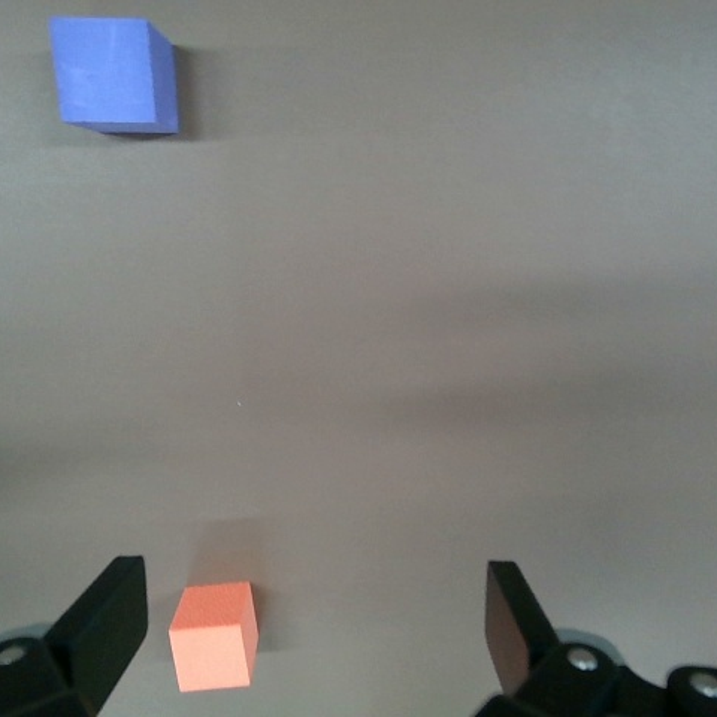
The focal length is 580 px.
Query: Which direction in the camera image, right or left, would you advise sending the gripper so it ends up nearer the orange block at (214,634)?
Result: left
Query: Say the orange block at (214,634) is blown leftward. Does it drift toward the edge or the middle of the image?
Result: the edge
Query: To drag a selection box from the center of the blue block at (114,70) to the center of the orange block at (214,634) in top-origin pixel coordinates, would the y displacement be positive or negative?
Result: positive
